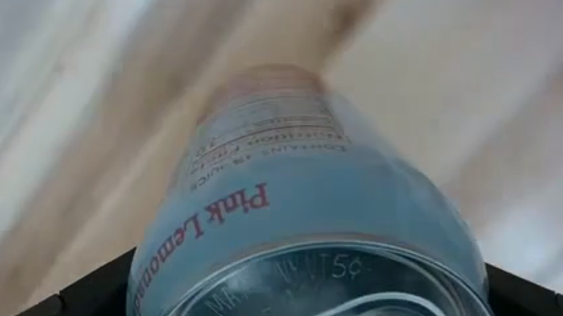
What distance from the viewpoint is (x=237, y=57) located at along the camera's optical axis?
0.638ft

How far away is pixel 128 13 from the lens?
182 millimetres

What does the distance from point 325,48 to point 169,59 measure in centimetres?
7.0

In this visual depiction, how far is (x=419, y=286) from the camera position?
73 mm

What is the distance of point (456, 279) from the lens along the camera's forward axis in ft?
0.240

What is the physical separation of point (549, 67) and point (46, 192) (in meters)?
0.252

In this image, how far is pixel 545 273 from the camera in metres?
0.259

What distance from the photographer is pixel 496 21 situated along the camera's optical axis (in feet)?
0.683

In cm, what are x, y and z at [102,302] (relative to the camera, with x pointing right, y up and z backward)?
(-3.0, -2.4, -6.9)

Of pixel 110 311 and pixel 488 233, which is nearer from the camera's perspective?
pixel 110 311

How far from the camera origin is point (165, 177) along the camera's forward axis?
20.6cm

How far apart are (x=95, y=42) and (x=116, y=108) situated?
1.16 inches

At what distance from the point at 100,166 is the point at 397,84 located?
147mm

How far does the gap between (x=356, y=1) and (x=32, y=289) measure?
0.215 m

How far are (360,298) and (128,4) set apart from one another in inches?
6.33

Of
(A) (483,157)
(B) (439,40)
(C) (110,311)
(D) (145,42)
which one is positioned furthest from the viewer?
(A) (483,157)

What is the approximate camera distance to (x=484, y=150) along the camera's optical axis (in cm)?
22.8

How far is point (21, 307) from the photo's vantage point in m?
0.214

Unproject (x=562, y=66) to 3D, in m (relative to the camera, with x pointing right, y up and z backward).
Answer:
(0.137, 0.044, -0.220)

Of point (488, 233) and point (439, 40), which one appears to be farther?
point (488, 233)

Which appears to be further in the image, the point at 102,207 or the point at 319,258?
the point at 102,207

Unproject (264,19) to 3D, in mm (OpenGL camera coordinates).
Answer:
(-8, 61, -192)

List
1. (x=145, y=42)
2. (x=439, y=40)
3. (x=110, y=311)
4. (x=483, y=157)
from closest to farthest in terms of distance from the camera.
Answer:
(x=110, y=311)
(x=145, y=42)
(x=439, y=40)
(x=483, y=157)
